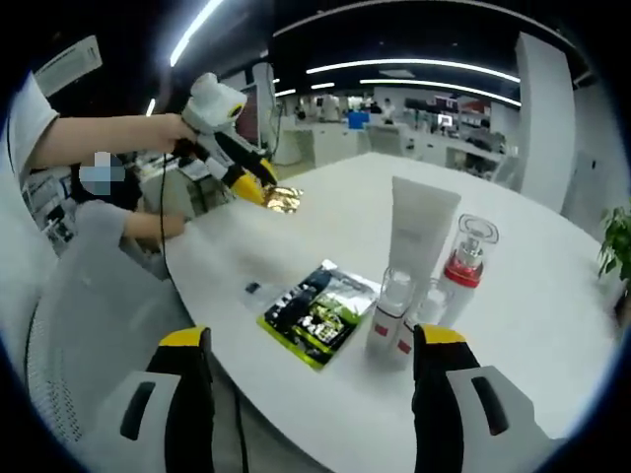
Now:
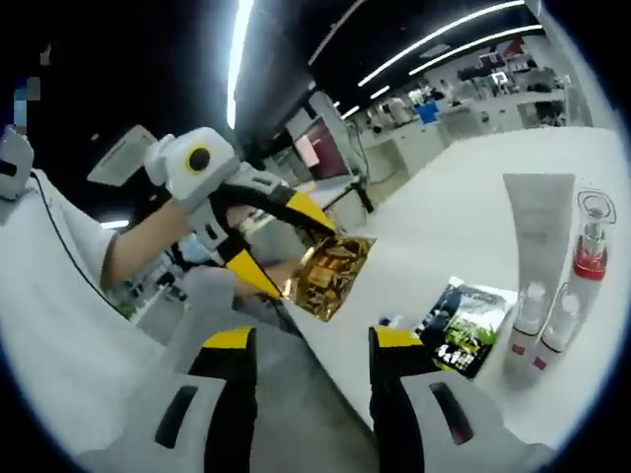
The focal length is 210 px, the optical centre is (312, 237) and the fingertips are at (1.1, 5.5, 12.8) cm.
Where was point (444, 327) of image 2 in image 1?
[310, 301]
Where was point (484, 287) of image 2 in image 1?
[355, 276]
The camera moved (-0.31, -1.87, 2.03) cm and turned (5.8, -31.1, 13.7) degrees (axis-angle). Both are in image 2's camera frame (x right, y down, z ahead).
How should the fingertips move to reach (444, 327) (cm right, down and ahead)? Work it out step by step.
In image 1: (310, 301)
Lens distortion: too large to triangulate
Estimated depth ~ 21.5 cm
Right of the camera ~ 17.2 cm
Down from the camera ~ 11.7 cm
From the fingertips = (right, down, depth) - fingertips = (17.2, 11.7, 21.5) - (1.1, 5.5, 12.8) = (16.1, 6.2, 8.7) cm
Is that point where the fingertips would close? no
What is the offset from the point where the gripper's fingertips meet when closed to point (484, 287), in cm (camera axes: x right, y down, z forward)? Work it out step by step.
In image 1: (355, 276)
Lens distortion: too large to triangulate
Estimated depth ~ 21.6 cm
Right of the camera ~ 24.5 cm
Down from the camera ~ 7.0 cm
From the fingertips = (right, down, depth) - fingertips = (24.5, 7.0, 21.6) - (1.1, 5.5, 12.8) = (23.4, 1.5, 8.8) cm
Is that point where the fingertips would close? no
